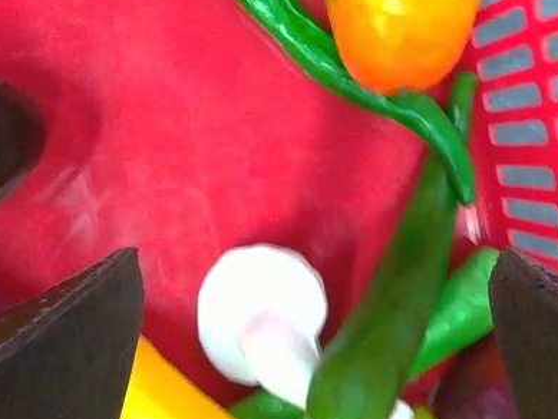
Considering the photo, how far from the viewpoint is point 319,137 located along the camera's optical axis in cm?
26.9

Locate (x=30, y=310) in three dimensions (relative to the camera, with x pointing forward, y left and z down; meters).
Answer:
(0.106, 0.041, 0.017)

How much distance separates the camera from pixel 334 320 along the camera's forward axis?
268 millimetres

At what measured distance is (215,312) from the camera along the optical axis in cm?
25.7

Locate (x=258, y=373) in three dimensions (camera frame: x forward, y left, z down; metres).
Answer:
(0.239, 0.007, 0.062)

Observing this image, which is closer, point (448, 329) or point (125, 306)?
point (125, 306)

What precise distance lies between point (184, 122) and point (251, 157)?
0.032 m

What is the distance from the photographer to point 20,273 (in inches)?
10.47

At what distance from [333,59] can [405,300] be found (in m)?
0.101

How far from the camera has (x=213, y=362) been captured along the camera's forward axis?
26.2 cm

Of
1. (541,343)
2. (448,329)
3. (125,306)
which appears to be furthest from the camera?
(448,329)

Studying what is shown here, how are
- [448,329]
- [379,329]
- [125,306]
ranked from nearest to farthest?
1. [125,306]
2. [379,329]
3. [448,329]

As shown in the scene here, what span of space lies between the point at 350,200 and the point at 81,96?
0.121m

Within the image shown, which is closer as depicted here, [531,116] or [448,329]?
[531,116]

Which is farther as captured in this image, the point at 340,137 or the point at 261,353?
the point at 340,137

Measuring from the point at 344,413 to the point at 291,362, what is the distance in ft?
0.108

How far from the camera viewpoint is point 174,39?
0.261m

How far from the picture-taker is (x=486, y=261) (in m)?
0.258

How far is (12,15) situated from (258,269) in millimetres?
144

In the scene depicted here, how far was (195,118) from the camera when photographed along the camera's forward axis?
0.265 metres

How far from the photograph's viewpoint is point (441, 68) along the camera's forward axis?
23.0 cm

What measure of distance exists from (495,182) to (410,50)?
0.257ft

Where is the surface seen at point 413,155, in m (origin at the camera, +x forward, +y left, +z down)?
(0.273, -0.061, -0.024)
